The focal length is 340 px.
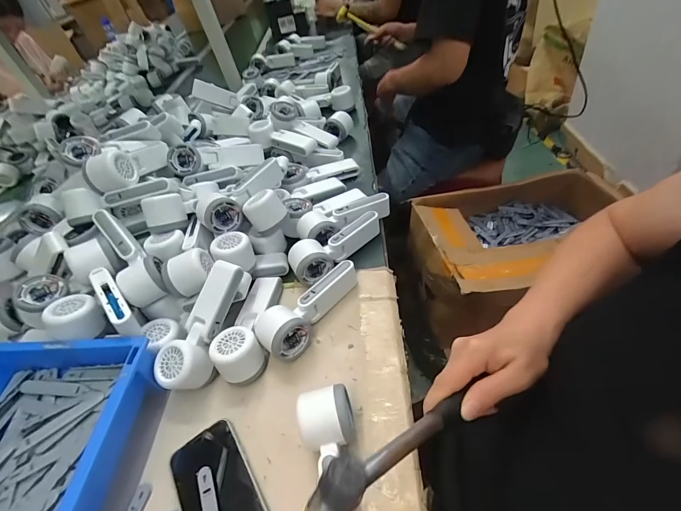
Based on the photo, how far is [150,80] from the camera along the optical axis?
143.7cm

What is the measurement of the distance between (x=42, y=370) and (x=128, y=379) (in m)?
0.16

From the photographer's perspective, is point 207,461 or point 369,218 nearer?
point 207,461

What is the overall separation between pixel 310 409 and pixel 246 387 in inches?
4.60

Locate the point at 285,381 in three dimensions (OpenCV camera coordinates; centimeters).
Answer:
(-7.0, 16.0, 43.5)

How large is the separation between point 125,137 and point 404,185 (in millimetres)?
739

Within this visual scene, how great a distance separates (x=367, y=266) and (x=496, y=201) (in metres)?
0.61

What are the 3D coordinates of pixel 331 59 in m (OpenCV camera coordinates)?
(-0.035, -0.735, 1.277)

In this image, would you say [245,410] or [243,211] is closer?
[245,410]

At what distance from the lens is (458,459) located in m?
0.38

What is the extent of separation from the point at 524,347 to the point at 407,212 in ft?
2.95

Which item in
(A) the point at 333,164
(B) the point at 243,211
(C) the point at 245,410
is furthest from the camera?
(A) the point at 333,164

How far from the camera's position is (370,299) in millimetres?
497

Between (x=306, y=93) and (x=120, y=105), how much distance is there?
0.75 meters

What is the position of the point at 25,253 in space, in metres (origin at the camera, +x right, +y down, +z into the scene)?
(-0.487, -0.003, 0.528)

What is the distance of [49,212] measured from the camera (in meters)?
0.55

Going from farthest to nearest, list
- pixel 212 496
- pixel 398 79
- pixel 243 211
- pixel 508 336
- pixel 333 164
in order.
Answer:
pixel 398 79
pixel 333 164
pixel 243 211
pixel 212 496
pixel 508 336

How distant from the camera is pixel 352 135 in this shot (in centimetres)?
83.2

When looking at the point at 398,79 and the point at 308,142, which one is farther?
the point at 398,79

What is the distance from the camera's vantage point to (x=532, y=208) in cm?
104.3

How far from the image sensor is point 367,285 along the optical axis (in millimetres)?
515

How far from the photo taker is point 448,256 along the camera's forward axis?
2.629ft

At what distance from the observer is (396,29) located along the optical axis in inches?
44.94
